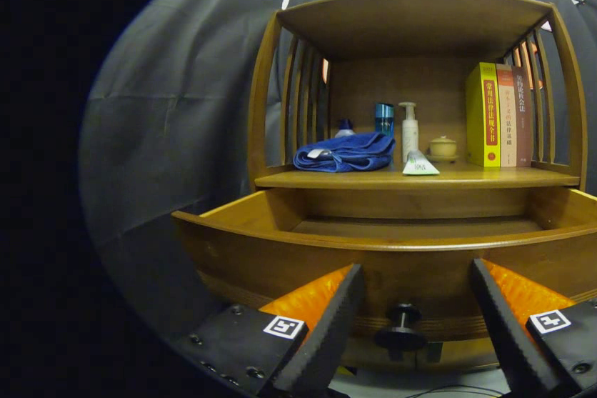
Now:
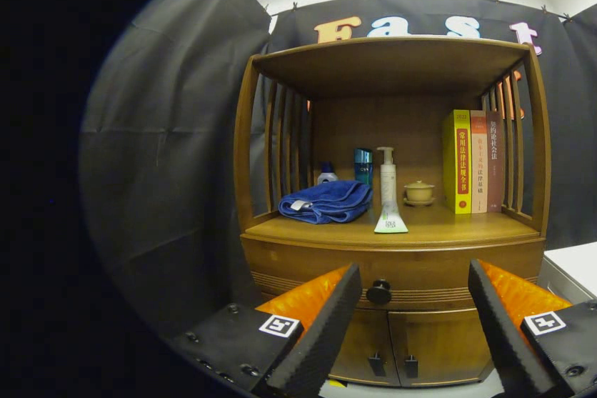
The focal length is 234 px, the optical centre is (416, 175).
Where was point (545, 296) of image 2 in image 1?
on the gripper
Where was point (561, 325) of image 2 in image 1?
on the gripper
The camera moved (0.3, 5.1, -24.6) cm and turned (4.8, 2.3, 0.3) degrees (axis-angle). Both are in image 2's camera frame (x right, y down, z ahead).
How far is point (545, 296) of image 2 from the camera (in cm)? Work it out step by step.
In image 1: it moves with the camera, so can't triangulate
Depth by eye ≈ 9.0 cm
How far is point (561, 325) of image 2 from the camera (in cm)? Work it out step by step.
In image 1: it moves with the camera, so can't triangulate
Depth by eye ≈ 5.8 cm
